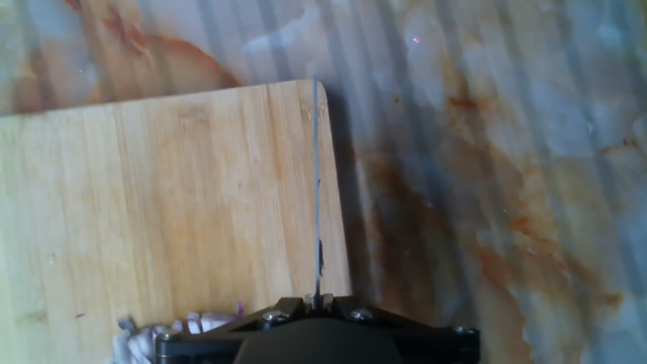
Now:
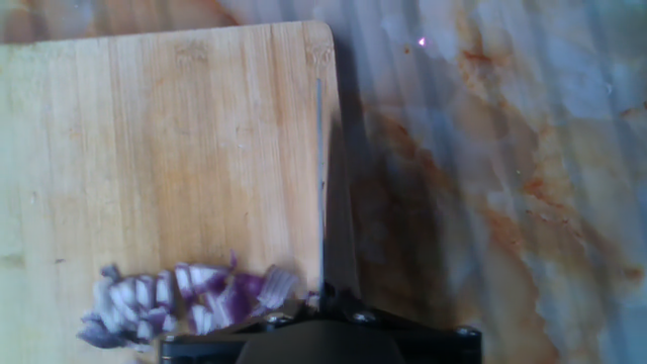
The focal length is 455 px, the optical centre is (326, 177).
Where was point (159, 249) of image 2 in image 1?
[172, 300]
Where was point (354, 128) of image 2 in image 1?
[349, 176]
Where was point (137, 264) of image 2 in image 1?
[152, 315]
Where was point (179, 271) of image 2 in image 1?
[190, 321]
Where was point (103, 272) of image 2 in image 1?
[121, 324]
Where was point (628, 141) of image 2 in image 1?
[608, 176]
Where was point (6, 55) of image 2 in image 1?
[17, 124]
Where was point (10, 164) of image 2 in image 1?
[29, 228]
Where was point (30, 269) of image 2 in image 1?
[54, 324]
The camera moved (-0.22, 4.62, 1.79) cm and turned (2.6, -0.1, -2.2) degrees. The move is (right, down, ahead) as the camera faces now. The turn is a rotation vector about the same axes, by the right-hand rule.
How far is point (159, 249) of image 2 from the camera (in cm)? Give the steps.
Match in image 1: (172, 300)
Lens distortion: small
Corrected for the turn = (172, 300) rotated by (-2.6, 0.1, 2.2) degrees = (166, 316)
Shift in y = 316 - 249 = 67 px
Pixels from centre = 316 - 177 = 139 px
Depth = (focal length · move down - pixels from centre · move ahead) / shift = (455 · 4.62 - 139 · 1.79) / 67 = (2102.1 - 248.81) / 67 = 1853.29 / 67 = 27.7 cm
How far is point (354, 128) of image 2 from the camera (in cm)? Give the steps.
Match in image 1: (349, 176)
Lens distortion: small
Corrected for the turn = (349, 176) rotated by (-2.6, 0.1, 2.2) degrees = (349, 198)
Shift in y = 198 - 128 = 70 px
Pixels from centre = 198 - 177 = 21 px
Depth = (focal length · move down - pixels from centre · move ahead) / shift = (455 · 4.62 - 21 · 1.79) / 70 = (2102.1 - 37.59) / 70 = 2064.51 / 70 = 29.5 cm
